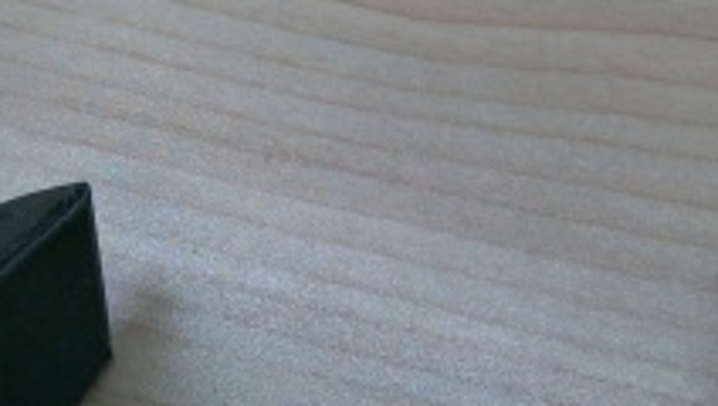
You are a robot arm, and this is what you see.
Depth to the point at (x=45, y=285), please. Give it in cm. 7.6 cm
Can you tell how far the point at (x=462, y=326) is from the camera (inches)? 3.9 in
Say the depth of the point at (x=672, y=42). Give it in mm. 114 mm
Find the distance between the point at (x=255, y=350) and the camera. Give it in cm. 9.8 cm
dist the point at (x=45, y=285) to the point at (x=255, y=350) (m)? 0.031 m
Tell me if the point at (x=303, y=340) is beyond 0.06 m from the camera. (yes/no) Yes
